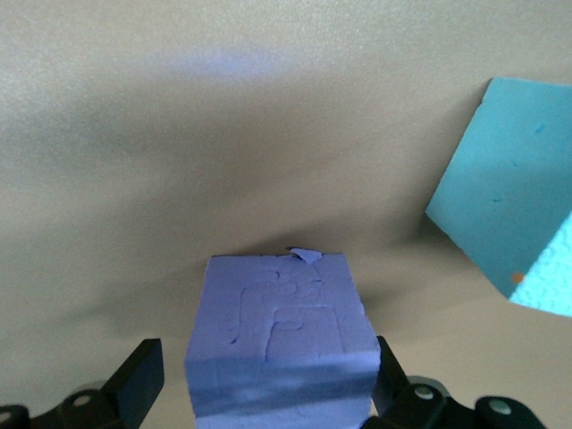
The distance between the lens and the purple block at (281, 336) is 11.1 cm.
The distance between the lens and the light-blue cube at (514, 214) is 9.7 cm.
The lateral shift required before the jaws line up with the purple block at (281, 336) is 0.8 cm right.
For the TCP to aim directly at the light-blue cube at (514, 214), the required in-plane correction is 7.4 cm right and 6.8 cm up.
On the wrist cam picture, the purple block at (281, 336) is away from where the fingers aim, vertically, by 2.7 cm up.
